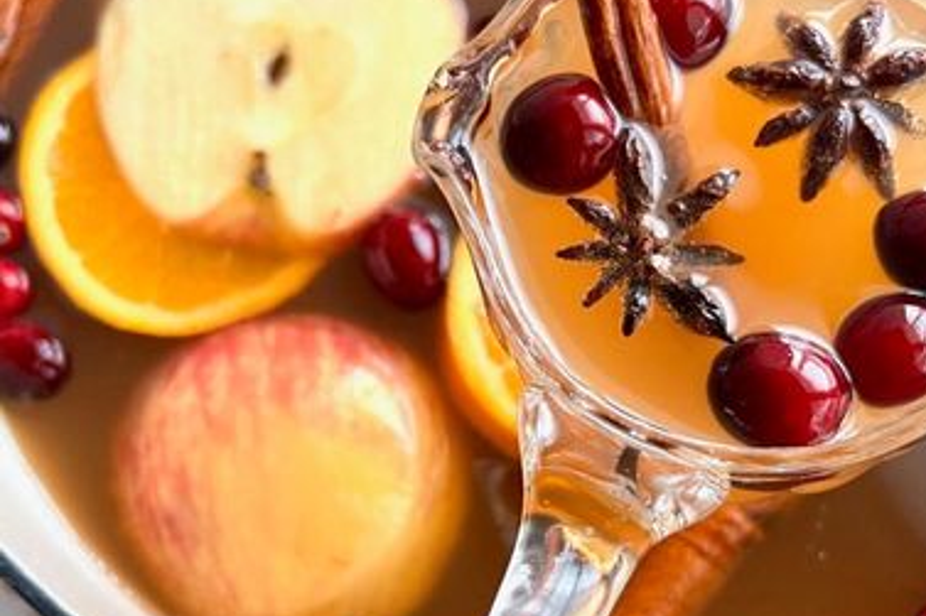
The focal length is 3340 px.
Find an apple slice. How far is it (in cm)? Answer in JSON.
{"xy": [268, 84], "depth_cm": 59.6}
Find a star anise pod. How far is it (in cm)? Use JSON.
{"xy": [654, 241], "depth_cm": 53.5}
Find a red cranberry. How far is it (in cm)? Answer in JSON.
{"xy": [779, 388], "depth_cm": 52.8}
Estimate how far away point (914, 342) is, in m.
0.535
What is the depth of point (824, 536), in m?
0.594
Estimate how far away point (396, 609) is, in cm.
58.6
